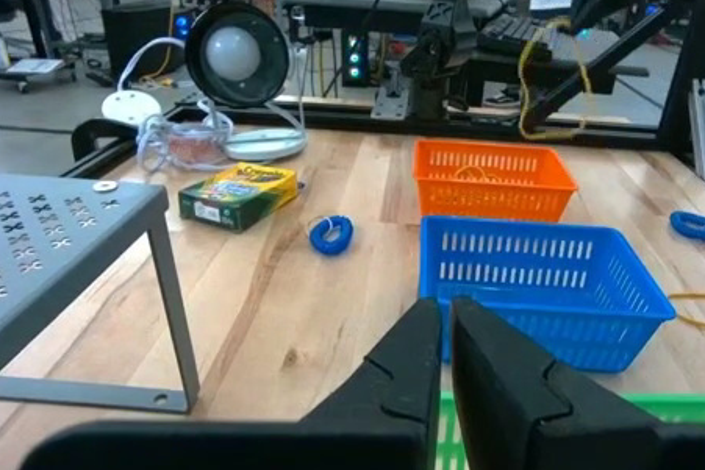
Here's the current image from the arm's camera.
how much do we translate the arm in the plane at right angles to the fingers to target the green plastic tray at (x=688, y=408)
Measure in cm.
Answer:
12.5 centimeters to the right and 10.5 centimeters down
Advance the TCP 4 centimeters along its approach direction: would it remain short of the green plastic tray at (x=688, y=408)? Write 1 for yes and 0 for no.
Answer:
1
is the gripper right of the yellow-green crayon box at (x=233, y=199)
Write 1 for yes and 0 for no.
Answer:
1
From fingertips to the orange basket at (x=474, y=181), what's the distance in cm?
Answer:
36.0 centimeters
What advance is still needed to bring the fingertips level with the yellow-green crayon box in cm?
Answer:
35.2 centimeters
